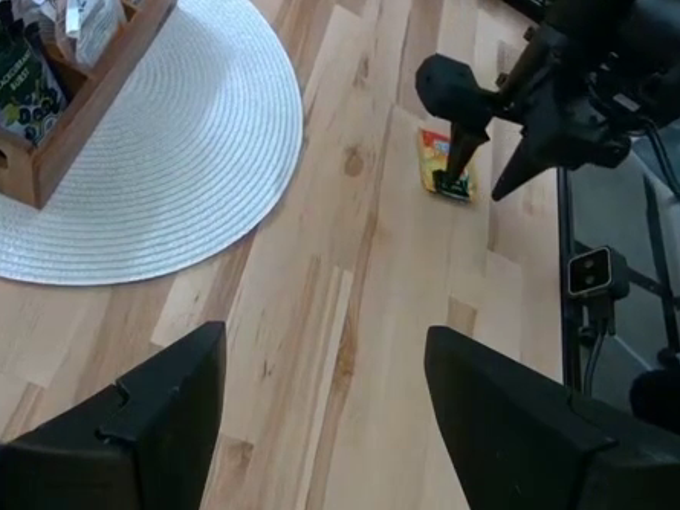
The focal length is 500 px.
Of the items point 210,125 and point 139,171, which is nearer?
point 139,171

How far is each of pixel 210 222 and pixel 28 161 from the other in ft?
0.43

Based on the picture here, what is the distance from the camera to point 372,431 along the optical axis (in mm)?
366

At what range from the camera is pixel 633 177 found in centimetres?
261.9

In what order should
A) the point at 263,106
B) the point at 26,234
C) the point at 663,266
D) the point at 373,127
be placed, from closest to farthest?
the point at 26,234
the point at 263,106
the point at 373,127
the point at 663,266

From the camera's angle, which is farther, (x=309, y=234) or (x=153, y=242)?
(x=309, y=234)

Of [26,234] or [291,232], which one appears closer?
[26,234]

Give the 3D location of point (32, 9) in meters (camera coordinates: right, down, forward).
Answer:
(-0.187, -0.150, 0.285)

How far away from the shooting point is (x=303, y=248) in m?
0.40

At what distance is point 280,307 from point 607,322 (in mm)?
323

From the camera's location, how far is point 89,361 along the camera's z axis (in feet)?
0.96

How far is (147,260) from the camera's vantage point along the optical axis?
33.5cm

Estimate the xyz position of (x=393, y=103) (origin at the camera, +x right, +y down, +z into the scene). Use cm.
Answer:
(5.5, -16.0, 53.2)

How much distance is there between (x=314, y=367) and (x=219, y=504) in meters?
0.11

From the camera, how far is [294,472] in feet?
1.07

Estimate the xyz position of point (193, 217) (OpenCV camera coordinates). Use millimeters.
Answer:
(-111, -28, 365)

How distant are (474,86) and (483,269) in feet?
0.56

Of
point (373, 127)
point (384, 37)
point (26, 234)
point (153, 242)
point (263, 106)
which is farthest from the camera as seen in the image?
point (384, 37)

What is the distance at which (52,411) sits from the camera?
273 mm

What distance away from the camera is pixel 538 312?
1.654 feet

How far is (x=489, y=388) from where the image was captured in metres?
0.08

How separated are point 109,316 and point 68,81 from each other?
6.35 inches

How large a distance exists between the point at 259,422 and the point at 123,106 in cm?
26.2
